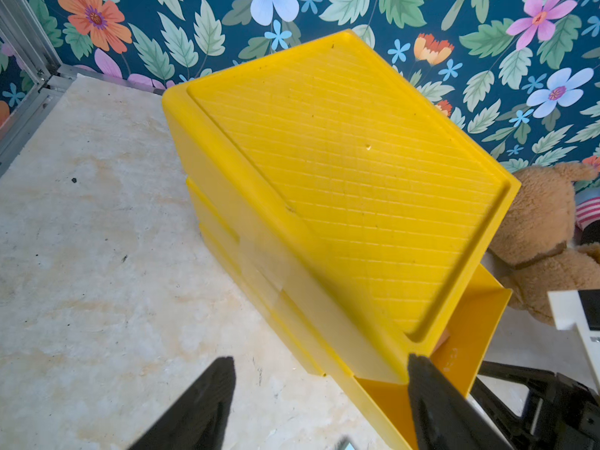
1. Left or right: where is the brown teddy bear at (536, 230) relative to the jaws?
[A] right [B] left
A
2. Along the gripper's pointing direction, would the brown teddy bear at (536, 230) lie beyond a 42 cm advance?
[A] Yes [B] No
B
